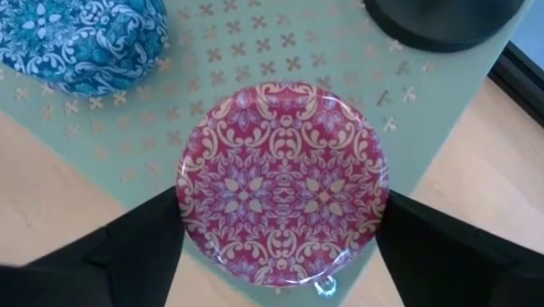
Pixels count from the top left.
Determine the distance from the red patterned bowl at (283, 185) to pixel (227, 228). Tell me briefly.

They're about 2.0 cm apart.

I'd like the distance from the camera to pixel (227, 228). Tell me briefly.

I'd say 9.3 cm.

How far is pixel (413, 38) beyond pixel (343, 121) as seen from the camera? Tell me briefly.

About 4.7 cm further away.

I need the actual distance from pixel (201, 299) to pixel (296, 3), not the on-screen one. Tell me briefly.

Best guess: 22.7 cm.

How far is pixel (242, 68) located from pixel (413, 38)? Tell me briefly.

It comes to 7.1 cm.

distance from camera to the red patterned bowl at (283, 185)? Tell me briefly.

That's 9.2 cm.

